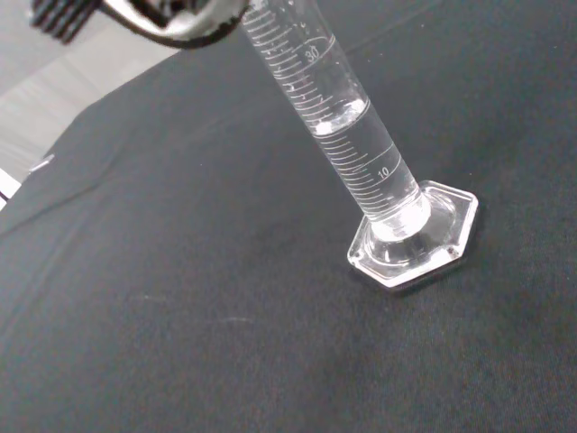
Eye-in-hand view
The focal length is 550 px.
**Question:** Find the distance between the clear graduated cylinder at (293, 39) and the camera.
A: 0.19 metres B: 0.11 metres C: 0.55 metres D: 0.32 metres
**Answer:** A

